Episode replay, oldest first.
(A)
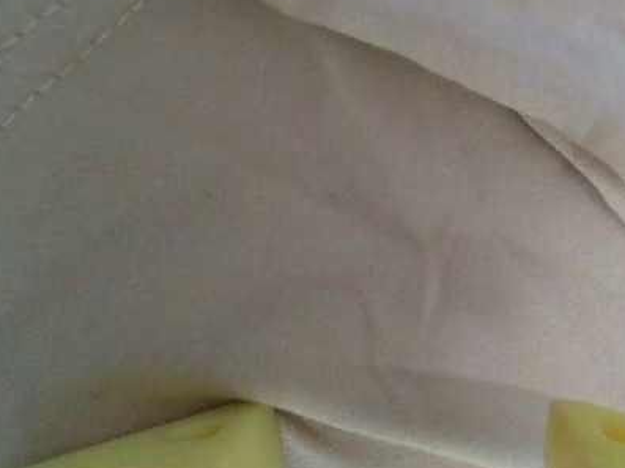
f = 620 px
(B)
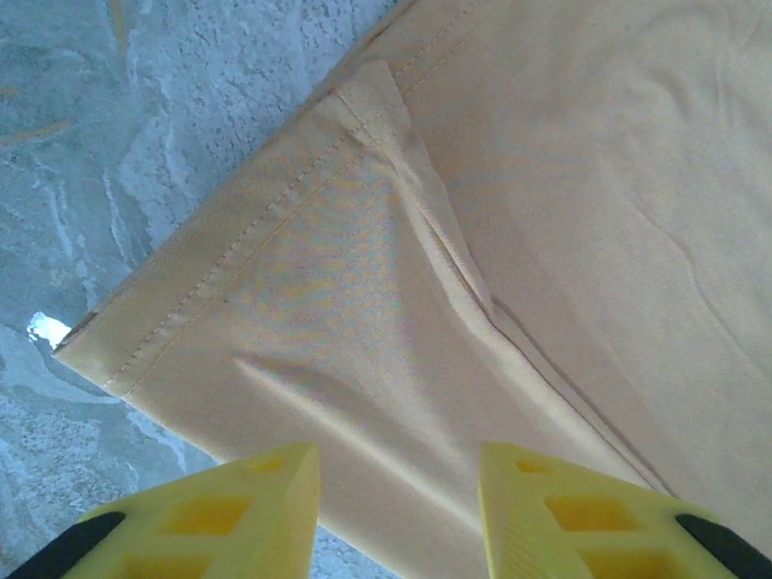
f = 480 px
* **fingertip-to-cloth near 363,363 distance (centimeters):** 6.3
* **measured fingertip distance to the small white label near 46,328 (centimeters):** 10.3
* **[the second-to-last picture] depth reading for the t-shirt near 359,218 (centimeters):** 9.5
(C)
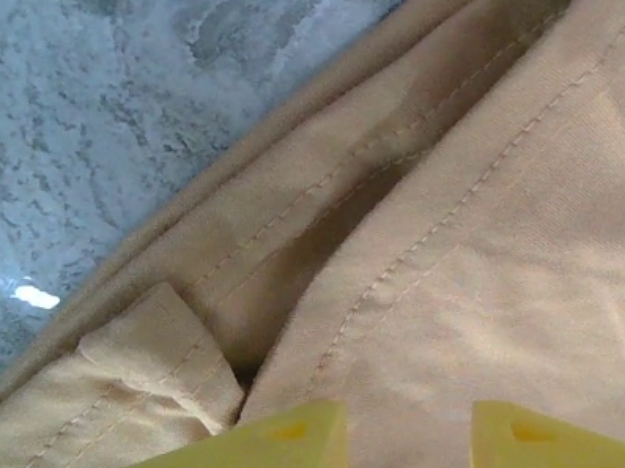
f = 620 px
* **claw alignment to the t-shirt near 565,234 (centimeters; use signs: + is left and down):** (-2.9, -1.7)
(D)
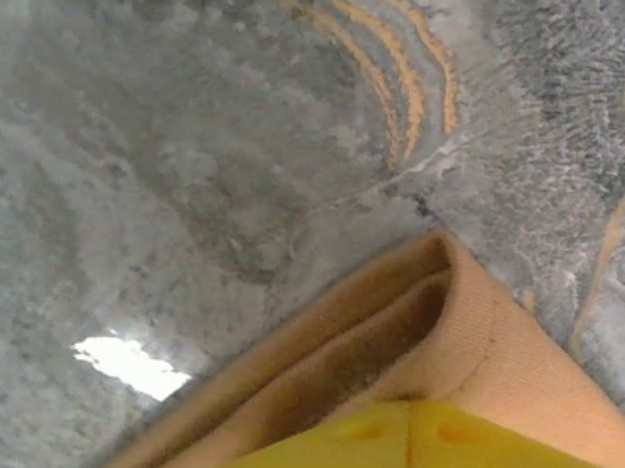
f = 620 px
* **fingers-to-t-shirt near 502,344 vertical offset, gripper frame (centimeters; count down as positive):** -1.2
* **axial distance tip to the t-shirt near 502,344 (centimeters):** 0.6
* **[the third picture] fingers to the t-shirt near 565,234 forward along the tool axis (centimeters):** 3.3
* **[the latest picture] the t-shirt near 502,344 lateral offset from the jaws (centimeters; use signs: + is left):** -1.4
